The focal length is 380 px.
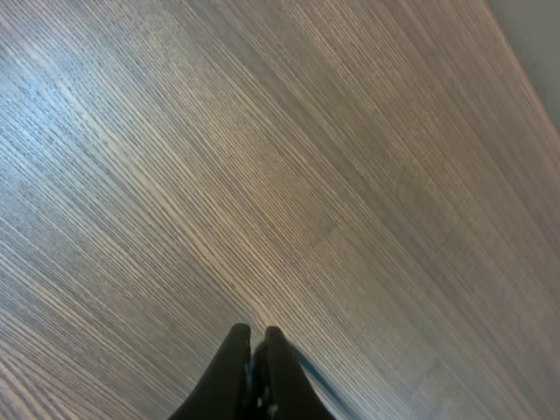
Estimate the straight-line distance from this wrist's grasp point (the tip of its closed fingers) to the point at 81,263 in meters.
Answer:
0.182

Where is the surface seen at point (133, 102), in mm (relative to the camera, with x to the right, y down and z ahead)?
(-98, -72, 248)

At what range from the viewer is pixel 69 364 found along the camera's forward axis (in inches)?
8.94

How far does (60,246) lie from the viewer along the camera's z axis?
0.227m

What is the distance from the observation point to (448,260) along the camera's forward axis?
0.360 m

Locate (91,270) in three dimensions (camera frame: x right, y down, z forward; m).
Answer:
(-0.120, 0.038, 0.234)

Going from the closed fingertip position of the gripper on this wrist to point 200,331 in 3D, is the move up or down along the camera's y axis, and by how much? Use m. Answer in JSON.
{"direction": "down", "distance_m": 0.051}

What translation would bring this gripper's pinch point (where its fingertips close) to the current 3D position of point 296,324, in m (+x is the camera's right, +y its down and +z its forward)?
(0.019, 0.055, 0.198)

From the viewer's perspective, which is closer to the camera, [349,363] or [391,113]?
[349,363]

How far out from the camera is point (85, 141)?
0.770 ft

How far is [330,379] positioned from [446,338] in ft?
0.412

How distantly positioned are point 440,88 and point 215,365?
364 millimetres

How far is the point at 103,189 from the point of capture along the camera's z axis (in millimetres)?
239

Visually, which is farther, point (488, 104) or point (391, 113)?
point (488, 104)

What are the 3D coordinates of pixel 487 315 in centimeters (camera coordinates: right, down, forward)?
(20.2, 10.4, 37.9)

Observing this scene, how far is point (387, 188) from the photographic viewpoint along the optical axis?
0.333 metres

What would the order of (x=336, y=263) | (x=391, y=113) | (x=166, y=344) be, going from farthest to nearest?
(x=391, y=113) > (x=336, y=263) > (x=166, y=344)

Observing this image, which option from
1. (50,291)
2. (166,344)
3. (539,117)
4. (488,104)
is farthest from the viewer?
(539,117)

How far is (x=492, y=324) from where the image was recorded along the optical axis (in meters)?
0.382

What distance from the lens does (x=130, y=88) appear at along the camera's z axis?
9.73 inches

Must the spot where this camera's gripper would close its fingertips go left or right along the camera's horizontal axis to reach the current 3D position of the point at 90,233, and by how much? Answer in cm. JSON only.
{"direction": "left", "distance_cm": 11.5}

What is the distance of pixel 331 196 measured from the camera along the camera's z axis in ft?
1.015

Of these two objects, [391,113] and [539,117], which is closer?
[391,113]

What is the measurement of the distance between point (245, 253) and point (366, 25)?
8.76 inches

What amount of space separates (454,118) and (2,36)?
0.366 m

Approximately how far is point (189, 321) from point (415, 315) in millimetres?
202

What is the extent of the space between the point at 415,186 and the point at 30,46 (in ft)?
1.024
